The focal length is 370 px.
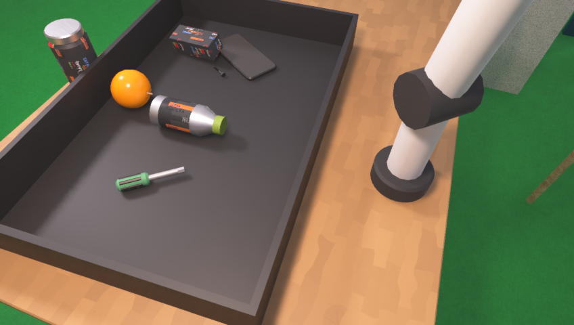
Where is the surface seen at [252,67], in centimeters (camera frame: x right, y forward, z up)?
(-6.7, 72.6, 18.6)

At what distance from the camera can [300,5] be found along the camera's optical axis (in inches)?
29.53

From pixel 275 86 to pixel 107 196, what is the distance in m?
0.35

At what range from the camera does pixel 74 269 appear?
18.04 inches

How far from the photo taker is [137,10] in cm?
248.6

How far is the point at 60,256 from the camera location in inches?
16.95

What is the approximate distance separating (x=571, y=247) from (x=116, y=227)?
5.548 feet

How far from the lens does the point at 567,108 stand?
198.0 centimetres

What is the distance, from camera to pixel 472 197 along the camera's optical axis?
1.62m

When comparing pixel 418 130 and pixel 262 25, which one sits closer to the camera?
pixel 418 130

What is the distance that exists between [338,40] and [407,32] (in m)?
0.17

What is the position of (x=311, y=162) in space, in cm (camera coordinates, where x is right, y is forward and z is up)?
(3.5, 54.1, 0.0)

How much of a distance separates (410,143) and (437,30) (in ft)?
1.59

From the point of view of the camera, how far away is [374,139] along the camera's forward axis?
0.63 m

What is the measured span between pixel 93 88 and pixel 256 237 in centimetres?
38.4

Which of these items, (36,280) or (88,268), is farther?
(36,280)

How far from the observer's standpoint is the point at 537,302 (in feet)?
4.39

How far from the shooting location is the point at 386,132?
0.64 metres

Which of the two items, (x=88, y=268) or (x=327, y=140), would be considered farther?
(x=327, y=140)

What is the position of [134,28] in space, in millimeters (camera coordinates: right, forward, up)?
(-284, 693, 250)

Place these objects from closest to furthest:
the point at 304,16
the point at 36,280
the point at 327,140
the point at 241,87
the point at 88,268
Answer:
the point at 88,268
the point at 36,280
the point at 327,140
the point at 241,87
the point at 304,16

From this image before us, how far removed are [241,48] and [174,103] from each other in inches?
9.27

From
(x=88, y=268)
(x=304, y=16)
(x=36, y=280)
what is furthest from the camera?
(x=304, y=16)
